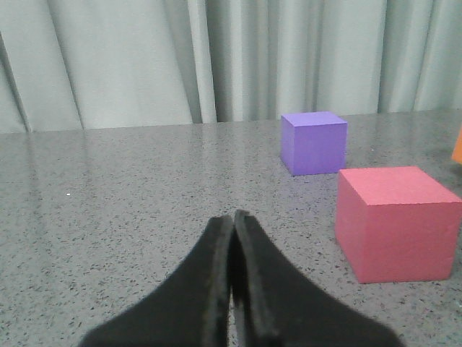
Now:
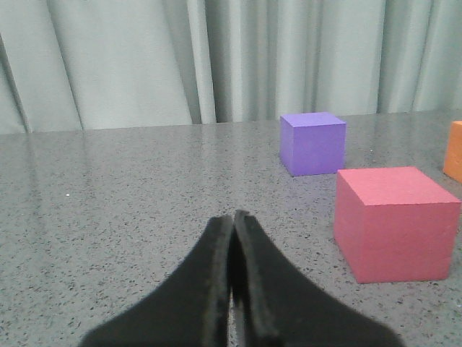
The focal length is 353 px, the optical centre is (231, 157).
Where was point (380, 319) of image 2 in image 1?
[382, 320]
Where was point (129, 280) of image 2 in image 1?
[130, 280]
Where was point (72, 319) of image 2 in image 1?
[73, 319]
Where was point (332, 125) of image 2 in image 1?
[333, 124]
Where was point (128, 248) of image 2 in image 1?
[129, 248]
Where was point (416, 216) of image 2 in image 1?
[418, 216]
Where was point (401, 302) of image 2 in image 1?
[403, 302]
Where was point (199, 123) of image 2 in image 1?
[200, 122]
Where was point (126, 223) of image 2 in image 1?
[127, 223]
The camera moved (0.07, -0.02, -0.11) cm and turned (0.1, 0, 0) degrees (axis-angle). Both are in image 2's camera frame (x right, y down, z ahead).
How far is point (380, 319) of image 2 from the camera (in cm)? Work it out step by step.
In image 1: (382, 320)
Lens distortion: small
Corrected for the turn = (382, 320) rotated by (-0.1, 0, 0) degrees = (382, 321)
Disparity in x = 382 - 380 = 2 px, too small to triangulate
Estimated depth ≈ 20.9 cm
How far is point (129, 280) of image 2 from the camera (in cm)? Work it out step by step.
In image 1: (130, 280)
Lens distortion: small
Corrected for the turn = (130, 280) rotated by (-0.1, 0, 0) degrees = (130, 281)
Disparity in x = 130 - 129 = 1 px, too small to triangulate
Estimated depth ≈ 25.1 cm
